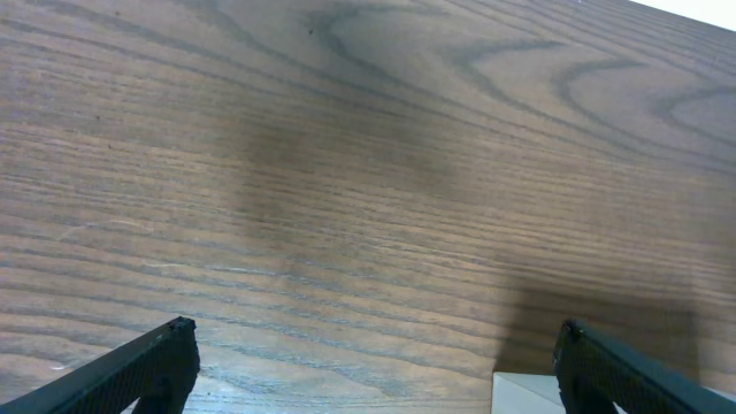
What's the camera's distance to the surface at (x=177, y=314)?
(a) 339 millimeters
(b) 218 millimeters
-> b
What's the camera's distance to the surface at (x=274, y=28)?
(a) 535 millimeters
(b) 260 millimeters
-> b
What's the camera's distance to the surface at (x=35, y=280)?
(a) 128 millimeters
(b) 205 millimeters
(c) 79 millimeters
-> b
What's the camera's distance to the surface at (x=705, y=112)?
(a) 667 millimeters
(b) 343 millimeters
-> b
